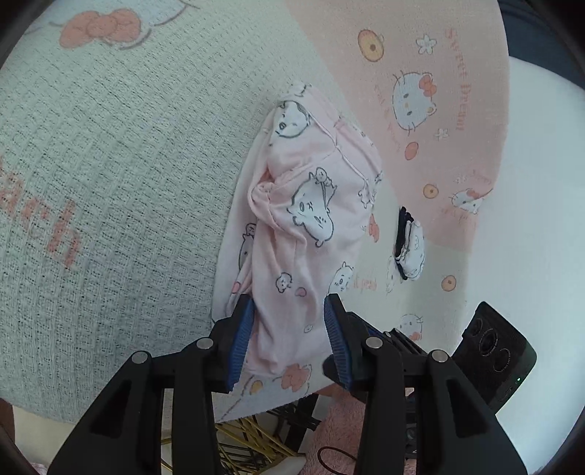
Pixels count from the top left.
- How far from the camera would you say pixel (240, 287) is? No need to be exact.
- 13 cm.
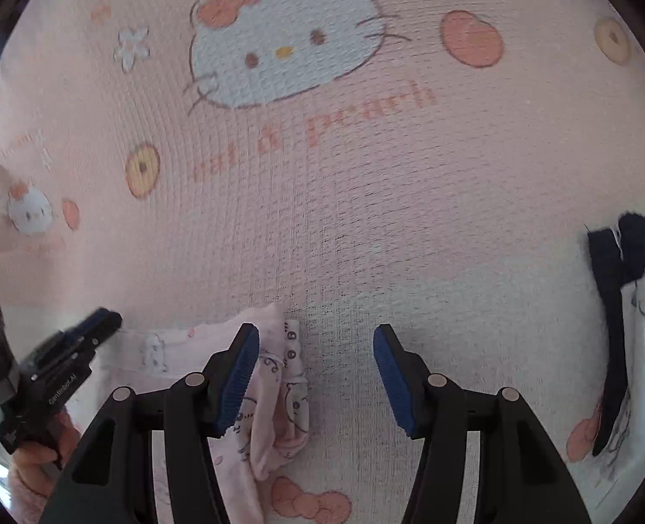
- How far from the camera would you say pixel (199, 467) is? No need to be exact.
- 4 cm.
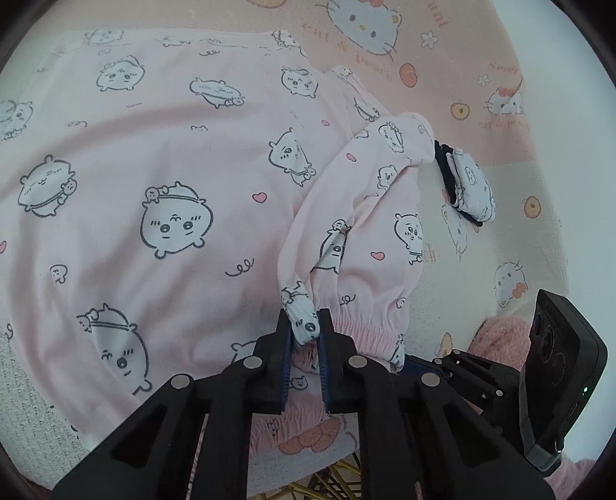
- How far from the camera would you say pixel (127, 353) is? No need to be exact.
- 8 cm.
